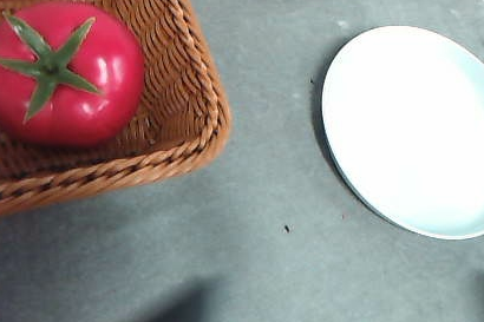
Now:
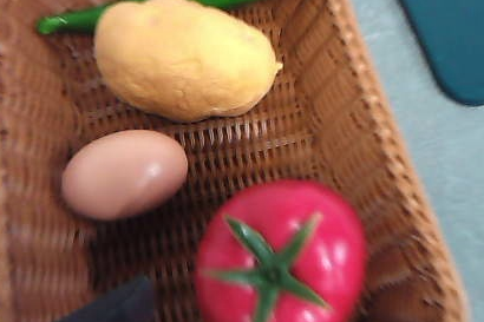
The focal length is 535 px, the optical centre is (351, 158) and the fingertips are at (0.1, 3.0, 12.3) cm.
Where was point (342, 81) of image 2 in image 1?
out of view
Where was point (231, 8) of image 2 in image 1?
out of view
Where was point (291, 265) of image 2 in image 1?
[69, 62]
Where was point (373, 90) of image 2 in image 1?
out of view
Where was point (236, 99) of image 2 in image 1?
out of view
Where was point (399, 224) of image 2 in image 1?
[180, 59]
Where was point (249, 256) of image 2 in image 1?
[28, 51]
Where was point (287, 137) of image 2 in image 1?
out of view
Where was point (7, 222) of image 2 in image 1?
out of view
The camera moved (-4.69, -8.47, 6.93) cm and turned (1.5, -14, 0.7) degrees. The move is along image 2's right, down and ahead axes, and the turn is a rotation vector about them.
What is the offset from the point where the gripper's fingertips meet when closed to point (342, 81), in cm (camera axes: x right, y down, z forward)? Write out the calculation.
In image 1: out of view, so can't triangulate
Depth ≈ 30.3 cm
Right of the camera = (x - centre x) * depth / focal length = (342 - 351) * 30.3 / 535 = -0.5 cm
Down from the camera = (y - centre y) * depth / focal length = (81 - 158) * 30.3 / 535 = -4.4 cm
From the fingertips = (right, down, depth) - fingertips = (-0.5, -4.4, 30.3) - (0.1, 3.0, 12.3) = (-0.6, -7.4, 18.0) cm
Would closing now pinch that exact spot? no
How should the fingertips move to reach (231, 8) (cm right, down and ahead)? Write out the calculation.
In image 1: out of view, so can't triangulate
Depth ≈ 33.2 cm
Right of the camera = (x - centre x) * depth / focal length = (231 - 351) * 33.2 / 535 = -7.4 cm
Down from the camera = (y - centre y) * depth / focal length = (8 - 158) * 33.2 / 535 = -9.3 cm
From the fingertips = (right, down, depth) - fingertips = (-7.4, -9.3, 33.2) - (0.1, 3.0, 12.3) = (-7.5, -12.3, 20.9) cm
Would closing now pinch that exact spot? no
